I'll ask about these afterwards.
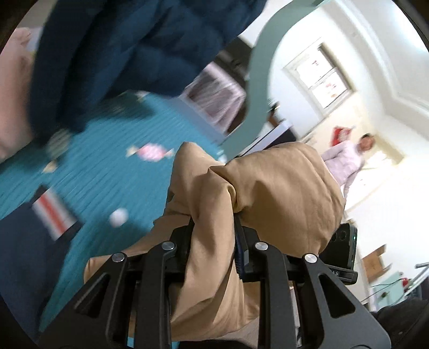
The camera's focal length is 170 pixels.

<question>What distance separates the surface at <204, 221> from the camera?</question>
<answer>0.087m.</answer>
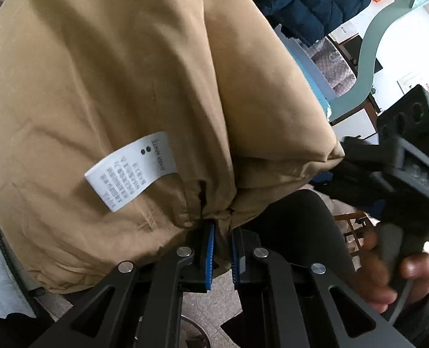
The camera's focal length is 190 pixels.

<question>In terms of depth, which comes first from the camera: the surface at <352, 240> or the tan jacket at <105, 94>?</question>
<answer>The tan jacket at <105, 94>.</answer>
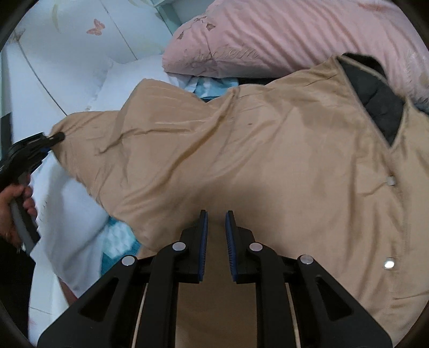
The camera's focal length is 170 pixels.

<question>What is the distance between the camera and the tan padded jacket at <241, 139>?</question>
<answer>0.162m.</answer>
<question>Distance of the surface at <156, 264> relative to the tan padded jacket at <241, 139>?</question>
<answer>0.135m.</answer>
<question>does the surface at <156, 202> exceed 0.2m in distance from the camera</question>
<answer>No.</answer>
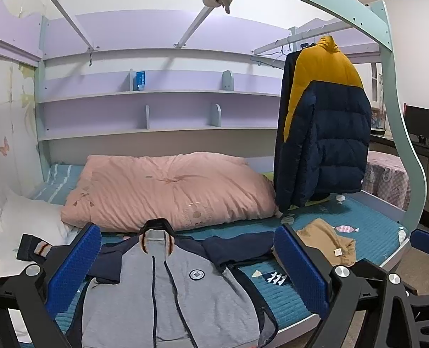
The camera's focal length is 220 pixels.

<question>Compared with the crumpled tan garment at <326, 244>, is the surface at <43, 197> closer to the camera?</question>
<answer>No.</answer>
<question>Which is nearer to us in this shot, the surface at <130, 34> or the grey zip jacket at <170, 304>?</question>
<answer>The grey zip jacket at <170, 304>.</answer>
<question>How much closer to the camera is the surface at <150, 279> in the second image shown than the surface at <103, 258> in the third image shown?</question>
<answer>0.142m.</answer>
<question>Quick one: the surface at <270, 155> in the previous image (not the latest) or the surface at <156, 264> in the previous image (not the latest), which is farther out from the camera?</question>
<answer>The surface at <270, 155> in the previous image (not the latest).</answer>
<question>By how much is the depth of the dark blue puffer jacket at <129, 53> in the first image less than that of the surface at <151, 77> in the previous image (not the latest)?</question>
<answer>0.106m.</answer>
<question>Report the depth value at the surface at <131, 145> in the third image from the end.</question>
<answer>0.078m.</answer>
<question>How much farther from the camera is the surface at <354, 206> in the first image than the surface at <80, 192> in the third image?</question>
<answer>1.418m.</answer>
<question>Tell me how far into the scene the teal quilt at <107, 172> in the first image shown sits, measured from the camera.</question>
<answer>0.354m.</answer>
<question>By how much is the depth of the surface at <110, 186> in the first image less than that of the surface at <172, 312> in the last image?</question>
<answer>0.169m.</answer>
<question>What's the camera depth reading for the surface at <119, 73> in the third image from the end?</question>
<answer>0.066m.</answer>
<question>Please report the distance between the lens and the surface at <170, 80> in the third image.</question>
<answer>0.338m.</answer>
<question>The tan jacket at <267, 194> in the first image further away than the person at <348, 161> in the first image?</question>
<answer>No.</answer>
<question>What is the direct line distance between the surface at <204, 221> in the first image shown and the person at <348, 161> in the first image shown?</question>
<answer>1.903m.</answer>
